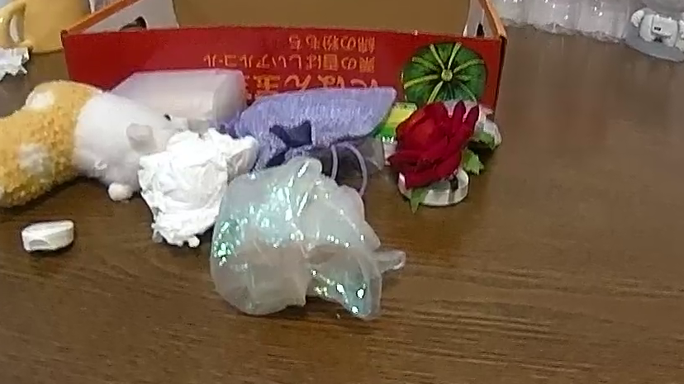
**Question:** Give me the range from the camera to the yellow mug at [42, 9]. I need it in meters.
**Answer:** 0.632 m

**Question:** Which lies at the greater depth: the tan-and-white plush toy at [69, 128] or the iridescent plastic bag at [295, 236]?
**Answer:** The tan-and-white plush toy

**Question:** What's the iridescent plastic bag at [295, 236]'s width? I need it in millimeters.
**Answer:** 66 mm

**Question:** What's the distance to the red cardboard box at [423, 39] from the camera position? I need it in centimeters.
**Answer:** 38.0 cm

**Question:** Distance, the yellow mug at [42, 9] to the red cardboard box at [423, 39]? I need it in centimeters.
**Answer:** 47.3 cm

